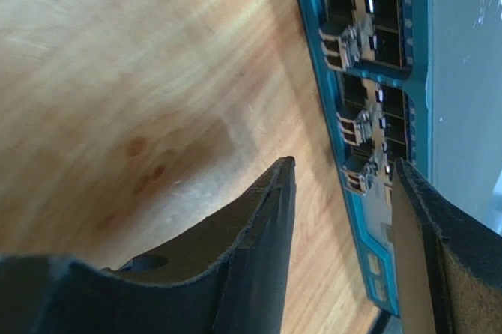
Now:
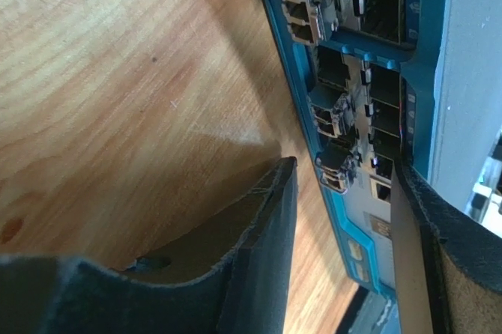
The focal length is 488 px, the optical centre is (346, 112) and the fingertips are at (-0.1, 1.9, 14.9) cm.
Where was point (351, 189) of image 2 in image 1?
[369, 196]
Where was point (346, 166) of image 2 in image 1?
[365, 171]
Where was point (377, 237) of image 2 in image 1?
[391, 247]
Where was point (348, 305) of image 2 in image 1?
[369, 330]
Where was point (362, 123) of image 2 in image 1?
[377, 134]
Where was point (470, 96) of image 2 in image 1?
[463, 118]
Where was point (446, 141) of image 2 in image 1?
[442, 150]
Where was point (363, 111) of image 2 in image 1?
[378, 124]
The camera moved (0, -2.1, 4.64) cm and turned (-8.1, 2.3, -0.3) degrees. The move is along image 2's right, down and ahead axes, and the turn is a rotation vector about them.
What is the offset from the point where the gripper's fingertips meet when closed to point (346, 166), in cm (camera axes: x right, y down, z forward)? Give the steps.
Match in image 1: (365, 171)
Lens distortion: small
Without the rotation = (365, 171) rotated by (8.1, -2.3, 0.3) degrees = (345, 102)
Parallax in y = 102 − 166 = -64 px
Pixels from centre = 102 − 112 = -10 px
Depth = (focal length × move down − pixels from centre × move ahead) ÷ parallax = (488 × (-2.1) − (-10) × 4.64) ÷ (-64) = (-1024.8 − (-46.4)) ÷ (-64) = -978.4 ÷ (-64) = 15.3 cm
Right of the camera = (x − centre x) × depth ÷ focal length = (346 − 346) × 15.3 ÷ 488 = 0.0 cm
Down from the camera = (y − centre y) × depth ÷ focal length = (166 − 112) × 15.3 ÷ 488 = 1.7 cm
Offset = (right, down, depth) − fingertips = (0.0, 1.7, 15.3) − (-0.1, 1.9, 14.9) = (0.1, -0.2, 0.4) cm
Between the fingers? yes
